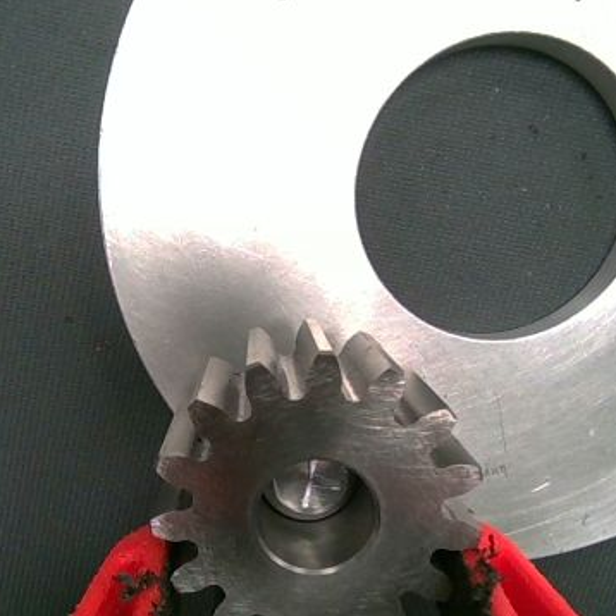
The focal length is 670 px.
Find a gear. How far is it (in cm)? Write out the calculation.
Pixel: (314, 418)
Opposite edges: (175, 418), (429, 558)
Size in pixels = √((429 − 175)² + (558 − 418)²) = 290 px
Physical size ≈ 3.6 cm
Depth = focal length × physical size / size in pixels = 670 × 3.6 / 290 = 8.3 cm
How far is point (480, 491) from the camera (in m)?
0.123
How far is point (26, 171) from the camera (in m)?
0.118
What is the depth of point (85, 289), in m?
0.122
